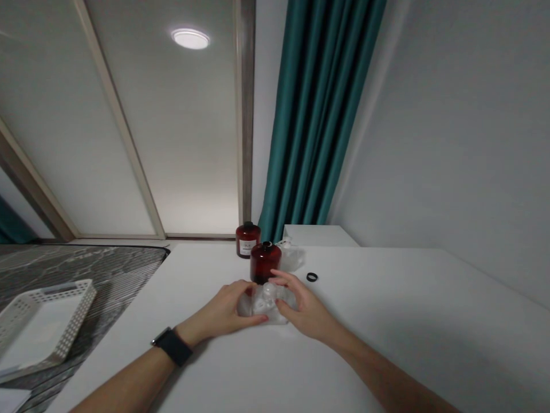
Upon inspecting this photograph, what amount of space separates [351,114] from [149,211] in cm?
176.3

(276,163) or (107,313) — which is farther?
(276,163)

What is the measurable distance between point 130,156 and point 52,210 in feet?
3.948

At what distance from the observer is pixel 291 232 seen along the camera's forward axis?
135.9 centimetres

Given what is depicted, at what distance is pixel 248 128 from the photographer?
3.563 ft

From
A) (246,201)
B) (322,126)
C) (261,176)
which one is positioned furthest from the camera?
(246,201)

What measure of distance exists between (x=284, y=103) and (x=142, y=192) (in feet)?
4.386

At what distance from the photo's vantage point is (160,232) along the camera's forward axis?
5.746ft

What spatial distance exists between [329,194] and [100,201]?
195.1 centimetres

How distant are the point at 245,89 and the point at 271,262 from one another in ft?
3.795

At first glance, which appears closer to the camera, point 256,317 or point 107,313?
point 256,317

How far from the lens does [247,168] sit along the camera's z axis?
4.068ft

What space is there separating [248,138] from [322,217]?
35.23 inches

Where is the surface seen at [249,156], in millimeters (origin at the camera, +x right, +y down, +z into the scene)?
(-174, -438, 1195)

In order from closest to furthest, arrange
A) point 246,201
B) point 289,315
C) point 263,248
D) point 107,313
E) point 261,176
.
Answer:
point 289,315 < point 263,248 < point 107,313 < point 261,176 < point 246,201

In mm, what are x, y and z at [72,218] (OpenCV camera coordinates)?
(-2045, 155, 1614)

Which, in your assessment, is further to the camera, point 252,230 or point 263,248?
point 252,230

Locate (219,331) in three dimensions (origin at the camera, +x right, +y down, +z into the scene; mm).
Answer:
(-93, 278, 287)

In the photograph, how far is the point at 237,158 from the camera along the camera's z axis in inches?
51.94

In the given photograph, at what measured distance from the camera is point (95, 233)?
1769mm

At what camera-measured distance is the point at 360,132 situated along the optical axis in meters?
1.223

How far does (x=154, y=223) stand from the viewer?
64.91 inches

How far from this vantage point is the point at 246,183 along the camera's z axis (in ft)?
4.326
